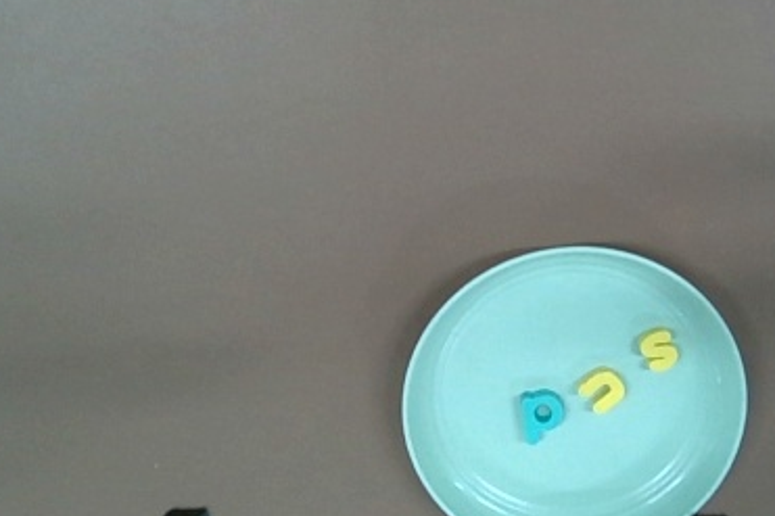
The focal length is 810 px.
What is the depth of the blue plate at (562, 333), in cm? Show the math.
Actual size ~ 19.6 cm
Opposite edges: (404, 404), (744, 404)
Size in the image = 744 - 404 = 340 px
Depth = focal length * actual size / size in the image = 810 * 19.6 / 340 = 46.7 cm
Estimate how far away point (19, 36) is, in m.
0.429
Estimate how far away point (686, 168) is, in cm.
45.4
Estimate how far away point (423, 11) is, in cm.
43.0
